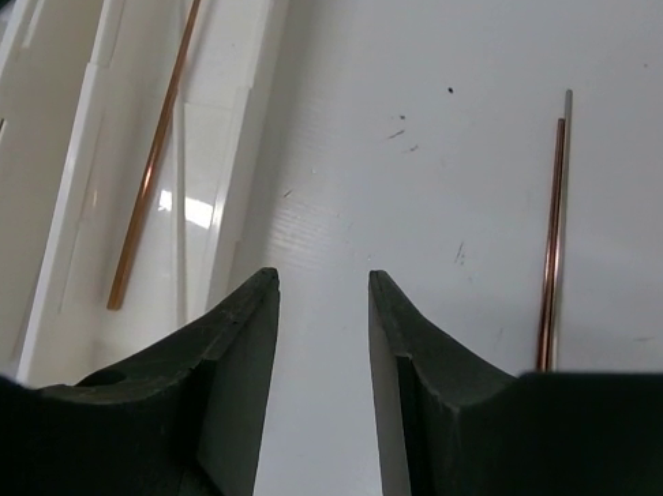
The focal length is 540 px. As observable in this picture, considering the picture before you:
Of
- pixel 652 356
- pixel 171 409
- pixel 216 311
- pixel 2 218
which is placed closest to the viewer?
pixel 171 409

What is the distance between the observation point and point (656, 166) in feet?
1.073

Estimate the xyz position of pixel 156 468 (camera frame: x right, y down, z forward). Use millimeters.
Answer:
(-19, 24, 60)

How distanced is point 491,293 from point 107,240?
24.6 centimetres

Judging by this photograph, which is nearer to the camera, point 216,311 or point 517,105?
point 216,311

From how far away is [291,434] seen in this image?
34.6cm

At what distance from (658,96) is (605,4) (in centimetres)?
6.8

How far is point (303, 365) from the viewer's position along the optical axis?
346 mm

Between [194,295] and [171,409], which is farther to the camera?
[194,295]

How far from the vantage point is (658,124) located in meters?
0.327

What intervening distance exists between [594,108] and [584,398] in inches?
13.73

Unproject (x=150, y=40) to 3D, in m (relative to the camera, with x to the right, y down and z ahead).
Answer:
(-0.119, -0.137, 0.345)

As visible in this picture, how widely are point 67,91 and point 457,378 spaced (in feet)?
1.068

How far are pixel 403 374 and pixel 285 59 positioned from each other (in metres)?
0.310

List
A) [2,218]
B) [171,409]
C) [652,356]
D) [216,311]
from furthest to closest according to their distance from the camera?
[652,356]
[2,218]
[216,311]
[171,409]

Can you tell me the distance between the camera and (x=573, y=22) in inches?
13.10

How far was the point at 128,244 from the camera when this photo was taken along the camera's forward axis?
35.0cm

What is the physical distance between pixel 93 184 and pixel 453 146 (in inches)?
8.78

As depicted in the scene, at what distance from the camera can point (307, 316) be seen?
0.346m

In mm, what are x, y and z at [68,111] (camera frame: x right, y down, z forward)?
(-163, -85, 328)

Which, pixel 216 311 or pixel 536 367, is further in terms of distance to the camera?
pixel 536 367

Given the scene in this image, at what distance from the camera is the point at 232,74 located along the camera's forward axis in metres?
0.351

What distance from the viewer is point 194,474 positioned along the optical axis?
74mm
